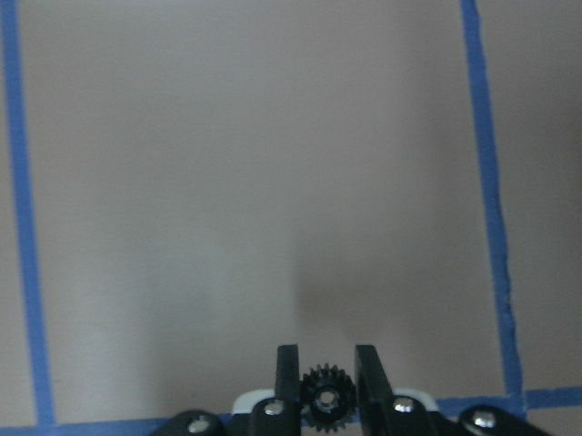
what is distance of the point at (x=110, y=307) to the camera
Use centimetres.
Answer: 22.3 cm.
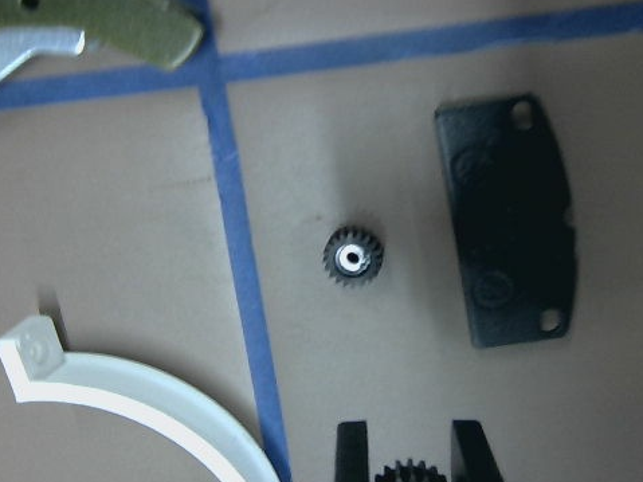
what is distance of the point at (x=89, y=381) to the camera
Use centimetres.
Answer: 24.2 cm.
